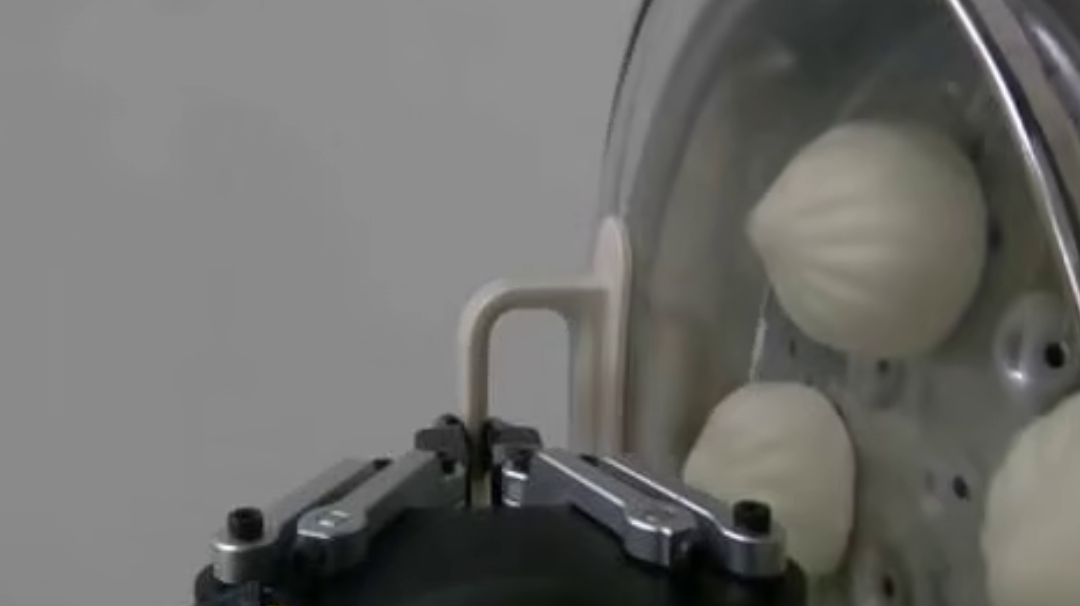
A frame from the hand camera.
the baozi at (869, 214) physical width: 2.7 in
